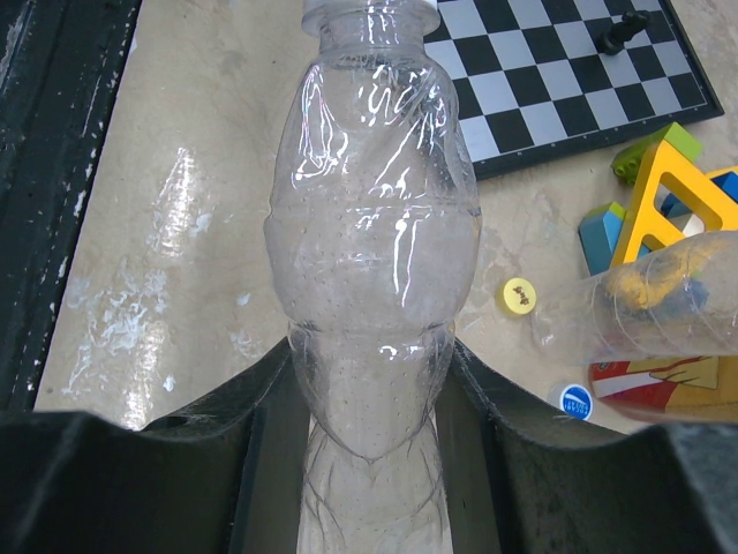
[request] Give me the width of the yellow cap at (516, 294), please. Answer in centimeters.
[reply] About 3.1 centimeters.
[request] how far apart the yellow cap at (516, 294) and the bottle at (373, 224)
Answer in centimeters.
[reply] About 28.1 centimeters.
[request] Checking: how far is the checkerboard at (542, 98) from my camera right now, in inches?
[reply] About 15.2 inches.
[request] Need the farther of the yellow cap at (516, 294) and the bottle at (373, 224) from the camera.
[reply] The yellow cap.
